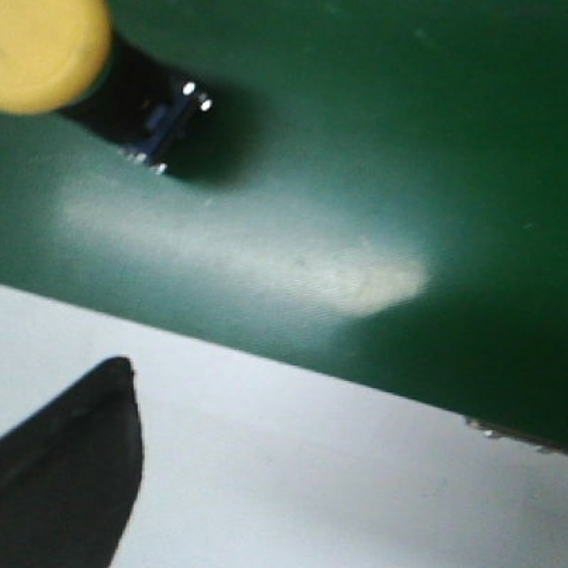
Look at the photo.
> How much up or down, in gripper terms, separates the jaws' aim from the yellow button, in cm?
up by 5.6cm
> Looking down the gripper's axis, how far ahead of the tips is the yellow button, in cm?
about 5.2cm
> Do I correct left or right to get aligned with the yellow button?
left
